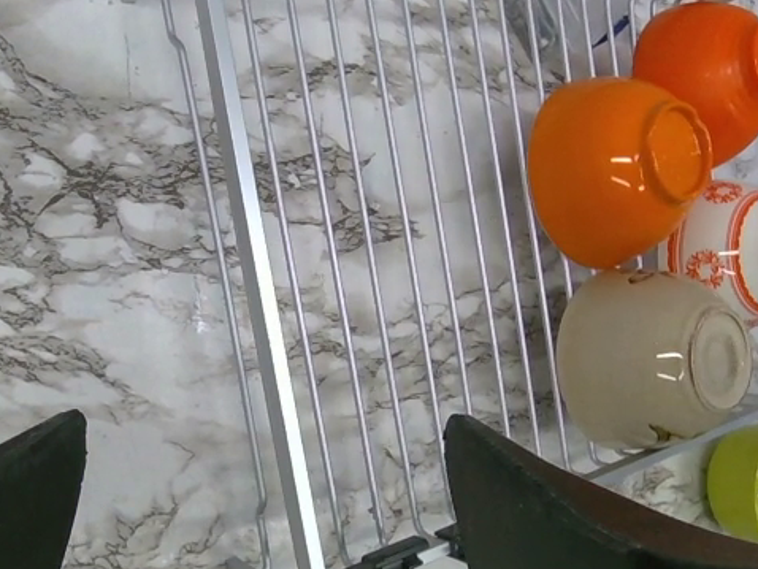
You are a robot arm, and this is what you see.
(1) Compared with the orange bowl located at (620,151), is the dish rack located at (401,76) on the right or the left in the picture?
Solution: left
(2) Is the orange bowl located at (620,151) less than 0.2 meters wide? (Y/N)
Solution: Y
